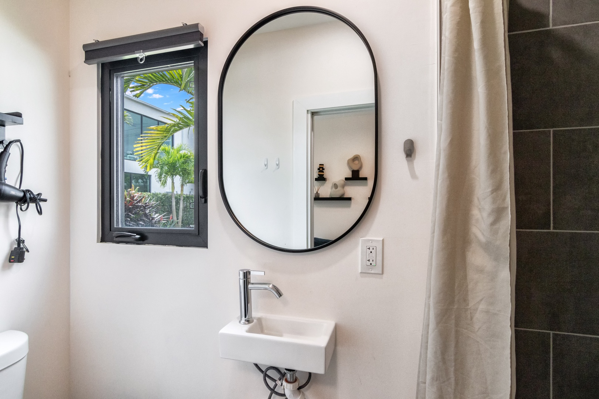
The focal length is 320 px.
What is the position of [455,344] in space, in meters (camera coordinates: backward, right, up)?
(-0.81, 0.40, -0.37)

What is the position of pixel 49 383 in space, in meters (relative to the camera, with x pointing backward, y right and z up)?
(-1.39, -1.10, -0.81)

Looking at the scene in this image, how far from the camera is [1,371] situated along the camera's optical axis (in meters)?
1.05

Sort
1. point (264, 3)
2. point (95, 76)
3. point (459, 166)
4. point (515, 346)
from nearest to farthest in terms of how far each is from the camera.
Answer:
point (459, 166)
point (515, 346)
point (264, 3)
point (95, 76)

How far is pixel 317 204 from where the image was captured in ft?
3.74

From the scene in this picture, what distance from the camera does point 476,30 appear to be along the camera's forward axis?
2.61ft

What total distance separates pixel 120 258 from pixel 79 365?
1.86ft

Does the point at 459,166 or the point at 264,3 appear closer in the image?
the point at 459,166

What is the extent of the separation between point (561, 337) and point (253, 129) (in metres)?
1.22

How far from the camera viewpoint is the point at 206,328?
1279mm

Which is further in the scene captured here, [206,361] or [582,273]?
[206,361]

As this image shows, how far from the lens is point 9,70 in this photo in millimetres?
1239

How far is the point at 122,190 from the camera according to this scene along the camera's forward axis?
147 cm

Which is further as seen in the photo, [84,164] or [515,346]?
[84,164]

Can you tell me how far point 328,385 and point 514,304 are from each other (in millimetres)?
667

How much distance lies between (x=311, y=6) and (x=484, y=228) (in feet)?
3.15

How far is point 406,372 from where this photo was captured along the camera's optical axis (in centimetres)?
106

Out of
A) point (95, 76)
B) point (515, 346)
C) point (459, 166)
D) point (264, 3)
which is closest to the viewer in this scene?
point (459, 166)

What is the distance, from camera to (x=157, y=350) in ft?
4.44

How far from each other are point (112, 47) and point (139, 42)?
14cm

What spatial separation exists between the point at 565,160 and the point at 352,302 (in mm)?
795

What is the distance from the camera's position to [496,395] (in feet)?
2.49

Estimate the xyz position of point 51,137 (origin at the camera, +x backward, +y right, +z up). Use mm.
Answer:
(-1394, -1091, 272)
